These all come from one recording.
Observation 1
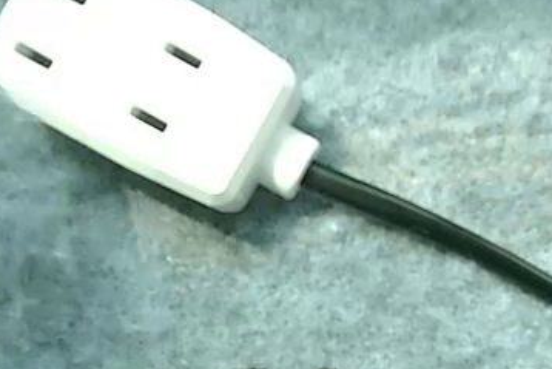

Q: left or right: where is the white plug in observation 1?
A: left
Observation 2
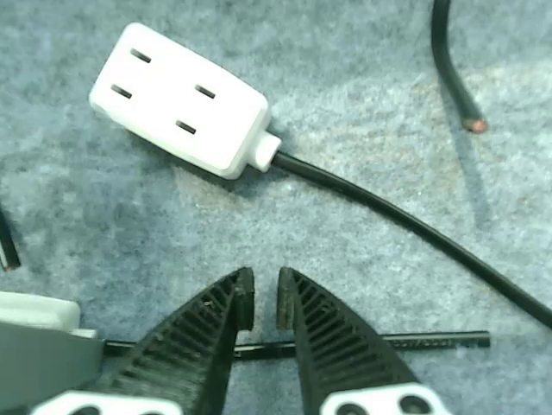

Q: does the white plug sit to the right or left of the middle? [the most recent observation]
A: left
